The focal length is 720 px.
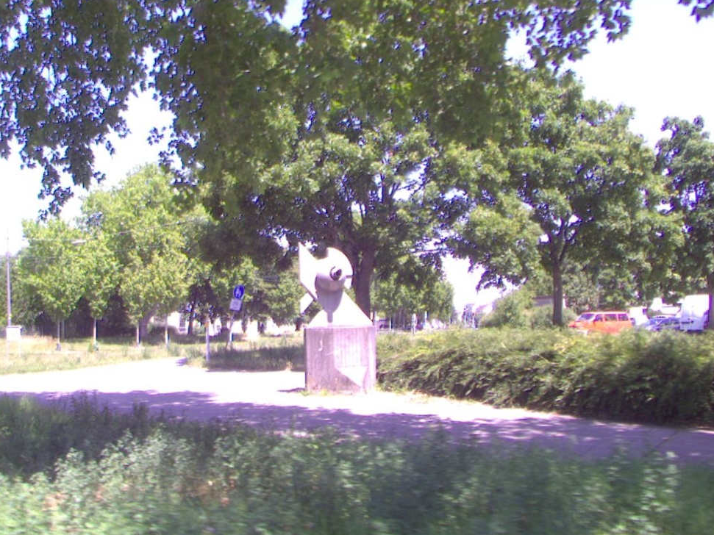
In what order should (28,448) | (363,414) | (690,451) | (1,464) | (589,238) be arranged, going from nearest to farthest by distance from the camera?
1. (1,464)
2. (28,448)
3. (690,451)
4. (363,414)
5. (589,238)

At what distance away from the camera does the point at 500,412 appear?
485 inches

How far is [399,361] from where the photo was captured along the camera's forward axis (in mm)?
16235

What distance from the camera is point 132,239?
61166mm

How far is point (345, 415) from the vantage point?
1229 cm

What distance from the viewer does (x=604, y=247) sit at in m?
29.7

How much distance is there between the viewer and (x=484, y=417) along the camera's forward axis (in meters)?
11.9

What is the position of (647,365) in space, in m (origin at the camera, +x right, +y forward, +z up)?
(4.20, 11.14, -1.41)

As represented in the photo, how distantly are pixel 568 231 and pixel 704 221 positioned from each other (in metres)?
5.91

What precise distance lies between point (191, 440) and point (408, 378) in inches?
344

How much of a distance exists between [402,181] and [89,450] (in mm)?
15684

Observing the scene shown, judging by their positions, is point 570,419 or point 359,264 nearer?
point 570,419

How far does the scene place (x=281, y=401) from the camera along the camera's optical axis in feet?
48.5

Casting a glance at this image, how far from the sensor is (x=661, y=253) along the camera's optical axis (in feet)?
97.5

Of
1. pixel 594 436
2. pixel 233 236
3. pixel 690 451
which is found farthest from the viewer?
pixel 233 236

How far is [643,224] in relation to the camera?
1112 inches

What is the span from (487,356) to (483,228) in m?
8.44

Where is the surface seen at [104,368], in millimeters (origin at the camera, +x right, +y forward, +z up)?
(-9586, 26294, -3668)

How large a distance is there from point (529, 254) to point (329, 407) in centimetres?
1433

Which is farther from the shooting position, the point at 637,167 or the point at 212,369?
the point at 637,167

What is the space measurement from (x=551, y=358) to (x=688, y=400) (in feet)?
8.41

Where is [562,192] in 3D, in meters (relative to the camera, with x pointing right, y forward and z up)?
(7.41, 28.16, 2.59)

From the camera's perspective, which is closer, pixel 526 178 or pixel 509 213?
pixel 509 213
